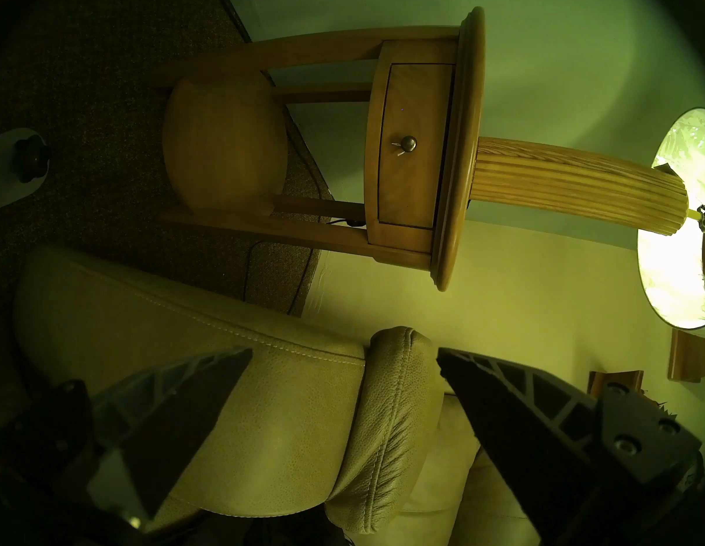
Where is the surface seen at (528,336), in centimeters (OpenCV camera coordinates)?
(75.3, 27.0, 115.3)

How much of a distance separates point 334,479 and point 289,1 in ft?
3.023

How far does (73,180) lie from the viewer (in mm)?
407

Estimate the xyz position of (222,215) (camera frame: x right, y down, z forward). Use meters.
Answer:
(-0.255, -0.113, 0.541)

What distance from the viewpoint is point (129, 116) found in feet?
1.564

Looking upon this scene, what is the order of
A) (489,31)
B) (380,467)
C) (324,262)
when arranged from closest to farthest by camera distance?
(380,467)
(489,31)
(324,262)

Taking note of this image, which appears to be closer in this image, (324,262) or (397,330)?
(397,330)

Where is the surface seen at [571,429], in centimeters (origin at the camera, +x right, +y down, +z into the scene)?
(5.2, 3.7, 5.8)

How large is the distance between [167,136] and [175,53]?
25.1cm

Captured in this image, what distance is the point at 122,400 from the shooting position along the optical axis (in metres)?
0.060

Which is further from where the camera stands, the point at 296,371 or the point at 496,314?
the point at 496,314

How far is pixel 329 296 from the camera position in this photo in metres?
1.407

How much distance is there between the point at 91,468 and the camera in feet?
0.132

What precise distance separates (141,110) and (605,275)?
69.04 inches

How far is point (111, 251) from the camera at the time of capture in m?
0.506

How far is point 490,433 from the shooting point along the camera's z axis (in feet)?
0.265

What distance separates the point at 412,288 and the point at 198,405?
4.262 feet

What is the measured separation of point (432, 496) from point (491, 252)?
106.7 cm

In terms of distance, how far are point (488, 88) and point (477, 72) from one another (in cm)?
54.6

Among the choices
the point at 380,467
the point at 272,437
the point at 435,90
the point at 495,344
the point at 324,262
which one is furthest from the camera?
the point at 324,262

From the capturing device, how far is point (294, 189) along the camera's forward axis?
3.644 feet

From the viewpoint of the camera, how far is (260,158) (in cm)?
71.7

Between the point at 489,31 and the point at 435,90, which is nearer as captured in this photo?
the point at 435,90
